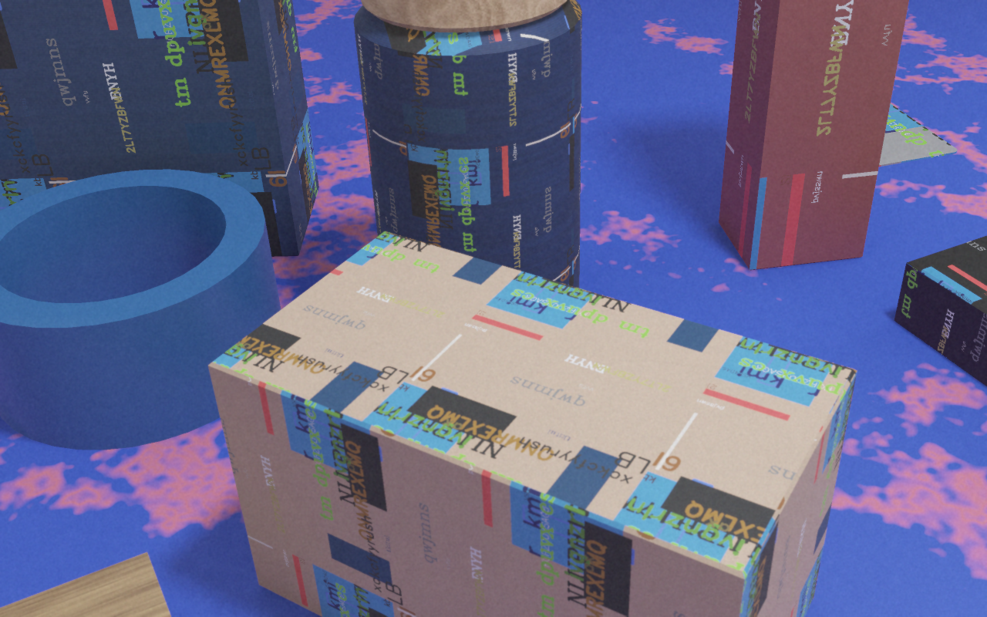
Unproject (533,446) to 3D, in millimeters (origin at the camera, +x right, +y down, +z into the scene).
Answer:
(8, 29, 226)

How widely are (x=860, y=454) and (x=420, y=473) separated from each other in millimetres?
163

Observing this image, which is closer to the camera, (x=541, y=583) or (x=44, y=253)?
(x=541, y=583)

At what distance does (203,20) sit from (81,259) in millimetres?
98

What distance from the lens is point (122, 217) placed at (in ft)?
1.31

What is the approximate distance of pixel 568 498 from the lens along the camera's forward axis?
214 millimetres

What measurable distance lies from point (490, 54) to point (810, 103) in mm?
136

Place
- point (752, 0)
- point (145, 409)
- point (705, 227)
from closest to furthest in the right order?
point (145, 409) → point (752, 0) → point (705, 227)

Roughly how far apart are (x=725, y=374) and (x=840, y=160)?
0.18 meters

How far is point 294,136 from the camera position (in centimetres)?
43.9

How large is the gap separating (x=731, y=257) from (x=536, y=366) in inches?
7.95

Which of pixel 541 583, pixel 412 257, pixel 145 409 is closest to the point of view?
pixel 541 583

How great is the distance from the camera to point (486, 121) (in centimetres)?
31.9

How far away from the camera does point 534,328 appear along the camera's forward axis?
0.26m

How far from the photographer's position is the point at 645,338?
25.6 centimetres

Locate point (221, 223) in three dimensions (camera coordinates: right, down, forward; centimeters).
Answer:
(-9.6, -3.0, 38.3)

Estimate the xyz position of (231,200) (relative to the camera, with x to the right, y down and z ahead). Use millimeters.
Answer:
(-92, -38, 382)

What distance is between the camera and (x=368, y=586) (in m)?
0.27

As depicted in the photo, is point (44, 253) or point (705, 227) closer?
point (44, 253)

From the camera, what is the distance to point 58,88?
1.316ft

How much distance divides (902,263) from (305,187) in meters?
0.24

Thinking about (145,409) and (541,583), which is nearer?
(541,583)

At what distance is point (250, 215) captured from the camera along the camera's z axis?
37.3 cm
